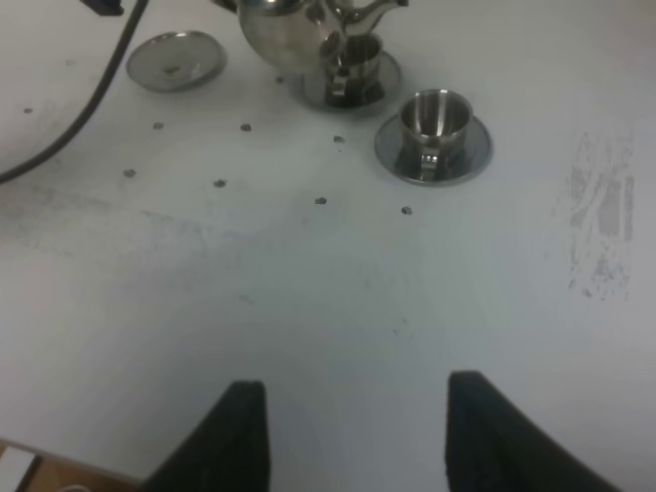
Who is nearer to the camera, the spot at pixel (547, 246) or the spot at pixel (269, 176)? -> The spot at pixel (547, 246).
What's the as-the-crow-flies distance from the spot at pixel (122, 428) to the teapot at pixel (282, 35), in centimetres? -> Approximately 28.6 cm.
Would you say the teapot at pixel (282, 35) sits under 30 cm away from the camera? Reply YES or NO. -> NO.
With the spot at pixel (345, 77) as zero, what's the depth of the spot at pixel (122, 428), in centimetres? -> Approximately -16.5 cm.
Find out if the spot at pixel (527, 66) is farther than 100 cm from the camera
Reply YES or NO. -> NO.
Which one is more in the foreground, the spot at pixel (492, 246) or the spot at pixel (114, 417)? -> The spot at pixel (114, 417).
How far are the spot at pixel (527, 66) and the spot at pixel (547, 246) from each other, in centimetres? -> Approximately 21.8 cm.
